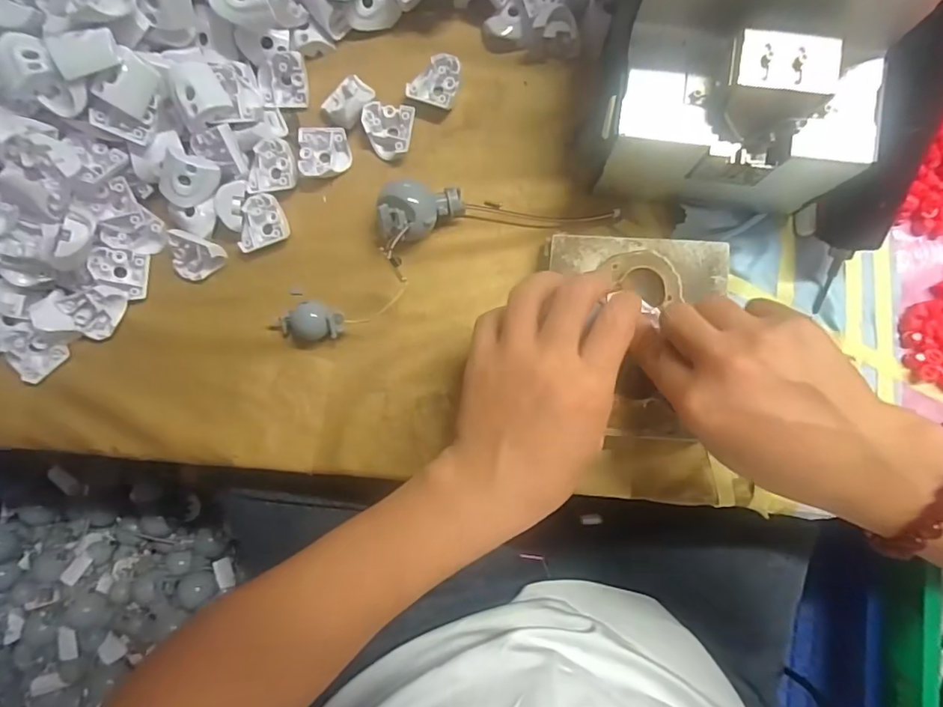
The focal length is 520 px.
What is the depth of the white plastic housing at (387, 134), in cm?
33.5
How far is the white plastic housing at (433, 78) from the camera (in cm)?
33.6
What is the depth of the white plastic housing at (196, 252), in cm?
32.6
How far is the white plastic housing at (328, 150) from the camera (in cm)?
33.5
